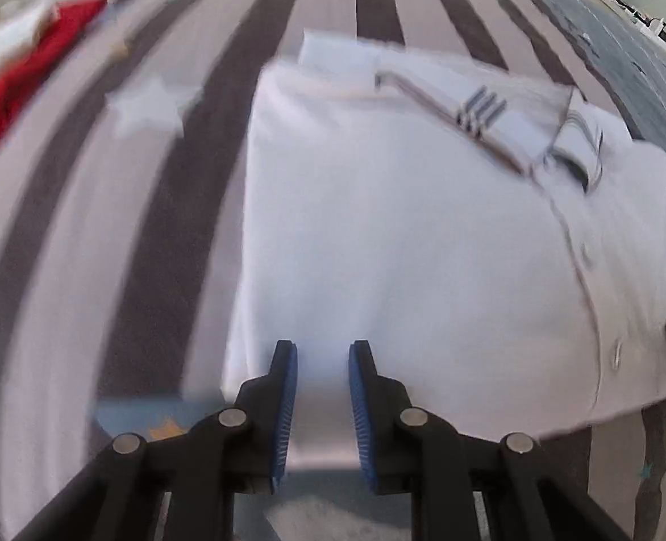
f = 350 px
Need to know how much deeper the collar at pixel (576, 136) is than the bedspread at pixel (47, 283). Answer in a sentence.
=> That's about 3.6 cm.
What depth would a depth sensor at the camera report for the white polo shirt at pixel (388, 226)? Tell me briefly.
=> Close to 15.2 cm.
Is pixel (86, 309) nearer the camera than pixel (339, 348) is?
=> no
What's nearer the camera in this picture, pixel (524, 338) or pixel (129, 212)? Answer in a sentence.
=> That would be pixel (524, 338).
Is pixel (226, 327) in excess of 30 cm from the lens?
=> no
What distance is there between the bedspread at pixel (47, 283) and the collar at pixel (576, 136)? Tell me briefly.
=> Looks like 35.4 cm.
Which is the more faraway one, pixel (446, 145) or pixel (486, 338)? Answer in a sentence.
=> Pixel (446, 145) is more distant.
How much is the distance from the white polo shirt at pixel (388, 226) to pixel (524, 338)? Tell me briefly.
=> approx 8.1 cm
